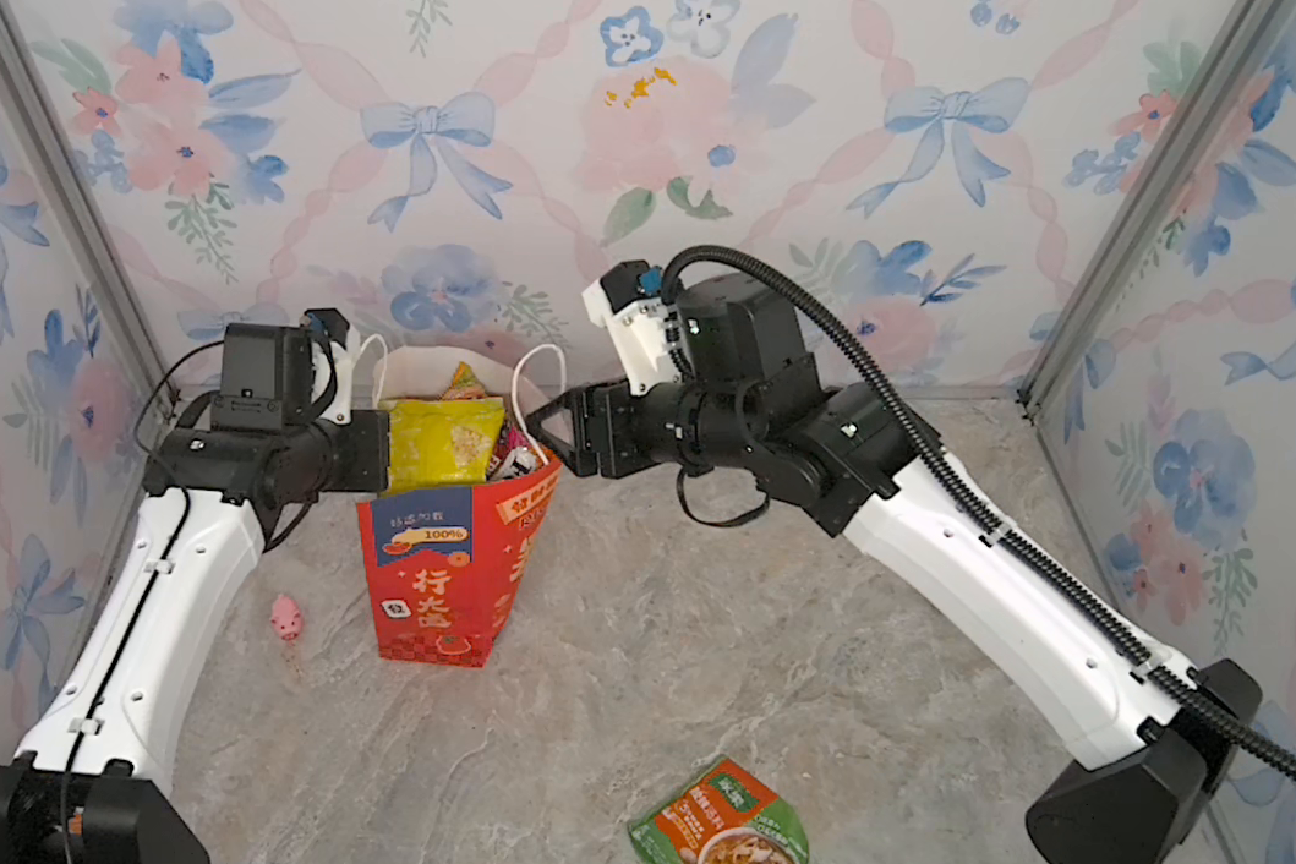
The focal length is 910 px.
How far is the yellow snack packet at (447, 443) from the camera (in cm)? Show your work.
Physical size ~ 8.8 cm
Opposite edges: (447, 398), (447, 488)
Size in pixels = 488 - 398 = 90 px
Distance from the camera = focal length * physical size / size in pixels = 910 * 8.8 / 90 = 89.0 cm
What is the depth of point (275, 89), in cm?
94.9
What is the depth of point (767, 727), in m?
0.935
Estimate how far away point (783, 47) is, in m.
0.921
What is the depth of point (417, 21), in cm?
90.3
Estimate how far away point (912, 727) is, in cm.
93.6
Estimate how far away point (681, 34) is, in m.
0.915
